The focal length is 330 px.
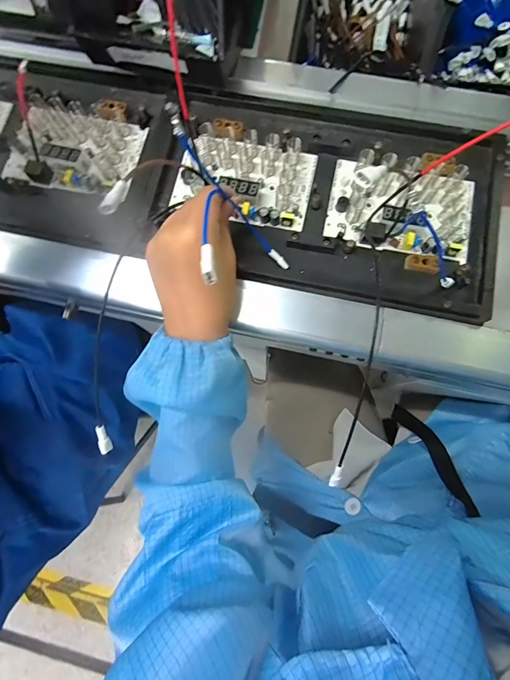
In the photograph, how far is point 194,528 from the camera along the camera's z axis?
0.929 feet

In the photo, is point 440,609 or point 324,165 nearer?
point 440,609

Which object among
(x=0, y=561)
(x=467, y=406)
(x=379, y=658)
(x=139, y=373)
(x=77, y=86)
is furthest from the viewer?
(x=467, y=406)

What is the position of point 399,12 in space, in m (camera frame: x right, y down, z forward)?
(0.197, -0.446, 0.449)

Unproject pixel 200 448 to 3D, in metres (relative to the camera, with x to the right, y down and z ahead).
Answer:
(-0.047, 0.093, 0.283)

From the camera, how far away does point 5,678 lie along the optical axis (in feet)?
3.015

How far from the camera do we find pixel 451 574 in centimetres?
18.3

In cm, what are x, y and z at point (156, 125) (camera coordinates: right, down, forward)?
(-10.4, -22.7, 34.9)

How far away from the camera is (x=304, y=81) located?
348 mm

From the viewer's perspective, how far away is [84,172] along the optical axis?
33.9cm

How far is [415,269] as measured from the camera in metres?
0.308

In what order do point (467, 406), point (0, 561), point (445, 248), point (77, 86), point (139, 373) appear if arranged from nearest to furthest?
point (139, 373)
point (445, 248)
point (77, 86)
point (0, 561)
point (467, 406)

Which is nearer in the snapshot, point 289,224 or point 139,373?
point 139,373

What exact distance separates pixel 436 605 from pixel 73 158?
452 mm

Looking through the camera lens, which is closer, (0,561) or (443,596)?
(443,596)

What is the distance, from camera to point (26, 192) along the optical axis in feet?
1.115

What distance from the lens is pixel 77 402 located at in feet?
1.478

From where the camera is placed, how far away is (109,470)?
504 millimetres

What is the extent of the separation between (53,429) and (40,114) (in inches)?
14.40

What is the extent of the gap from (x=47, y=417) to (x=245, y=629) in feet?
1.214

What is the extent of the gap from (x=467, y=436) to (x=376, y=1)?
608 mm

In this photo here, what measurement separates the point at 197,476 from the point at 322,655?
0.499 ft

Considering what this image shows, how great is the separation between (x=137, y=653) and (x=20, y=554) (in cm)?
32.4
